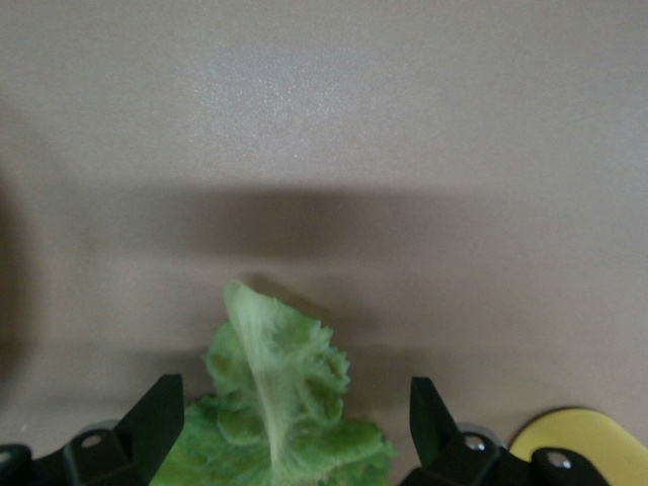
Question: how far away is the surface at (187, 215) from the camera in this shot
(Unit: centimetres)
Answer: approximately 16.7 centimetres

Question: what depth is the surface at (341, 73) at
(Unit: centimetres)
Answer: approximately 15.9 centimetres

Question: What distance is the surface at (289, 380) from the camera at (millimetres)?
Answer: approximately 167 millimetres

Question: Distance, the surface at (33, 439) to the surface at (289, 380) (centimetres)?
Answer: approximately 12.9 centimetres

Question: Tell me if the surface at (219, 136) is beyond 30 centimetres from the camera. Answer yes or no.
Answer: no

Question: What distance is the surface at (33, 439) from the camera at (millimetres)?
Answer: approximately 185 millimetres

